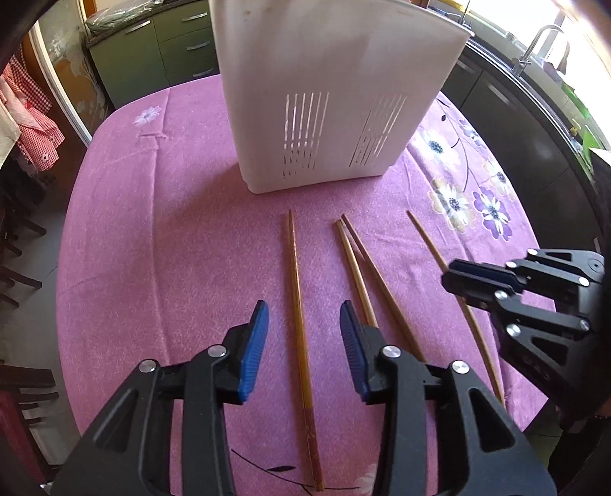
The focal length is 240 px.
What's the depth of the white slotted utensil holder @ (328,95) in this frame? A rough figure will do.
Looks like 4 in.
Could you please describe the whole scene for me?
Several thin wooden sticks lie on a table covered with a pinkish-purple floral cloth, in front of a white plastic container with slots in its side. Black gripper jaws, some with blue tips, reach in from the bottom and right edges. Green cabinet drawers, a dark counter with a tap and a red checked cloth can be seen in the background.
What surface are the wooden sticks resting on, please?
A table with a pinkish-purple floral cloth
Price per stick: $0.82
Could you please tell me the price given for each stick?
$0.82
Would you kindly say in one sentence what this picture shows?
The picture shows black robotic grippers near some thin wooden sticks and a white slotted container on a cloth-covered table in a kitchen.
